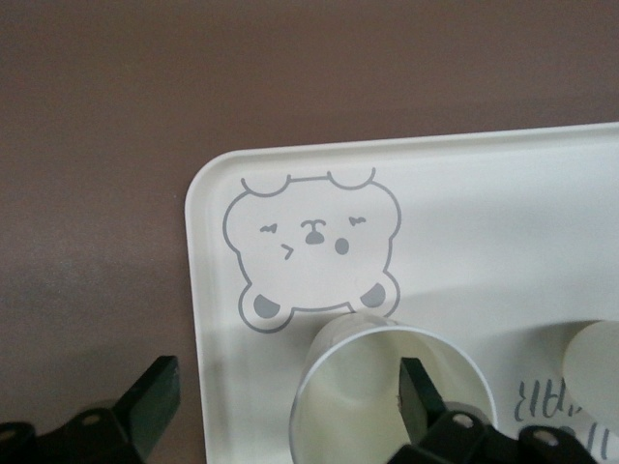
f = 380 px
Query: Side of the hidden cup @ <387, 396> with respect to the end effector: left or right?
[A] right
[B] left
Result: A
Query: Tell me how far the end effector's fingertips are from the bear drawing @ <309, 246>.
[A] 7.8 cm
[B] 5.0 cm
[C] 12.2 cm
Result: A
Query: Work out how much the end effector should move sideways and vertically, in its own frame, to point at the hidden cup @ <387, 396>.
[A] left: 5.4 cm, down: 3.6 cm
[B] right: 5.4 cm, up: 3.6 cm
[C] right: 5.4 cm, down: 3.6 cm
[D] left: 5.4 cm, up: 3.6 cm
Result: C
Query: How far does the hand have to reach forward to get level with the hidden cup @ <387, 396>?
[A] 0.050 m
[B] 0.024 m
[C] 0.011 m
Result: A
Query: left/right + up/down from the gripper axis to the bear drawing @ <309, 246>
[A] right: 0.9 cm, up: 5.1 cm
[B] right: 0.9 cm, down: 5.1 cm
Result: A
